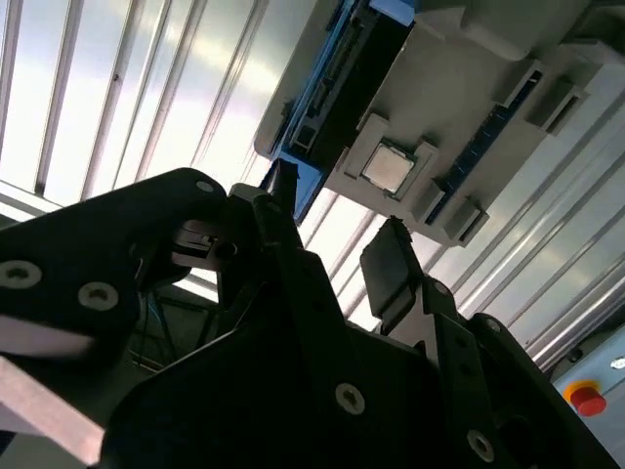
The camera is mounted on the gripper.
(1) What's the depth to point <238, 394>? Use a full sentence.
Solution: Point <238, 394> sits 6.5 cm from the camera.
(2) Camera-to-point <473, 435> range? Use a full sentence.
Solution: Relative to the camera, point <473, 435> sits at a depth of 6.8 cm.
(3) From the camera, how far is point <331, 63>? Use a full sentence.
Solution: The scene depth at point <331, 63> is 15.5 cm.
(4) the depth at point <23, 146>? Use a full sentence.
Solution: The z-distance from the camera to point <23, 146> is 33.3 cm.
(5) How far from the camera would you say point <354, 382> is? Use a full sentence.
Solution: Relative to the camera, point <354, 382> sits at a depth of 6.8 cm.
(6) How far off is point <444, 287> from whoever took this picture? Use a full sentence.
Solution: The depth of point <444, 287> is 12.0 cm.
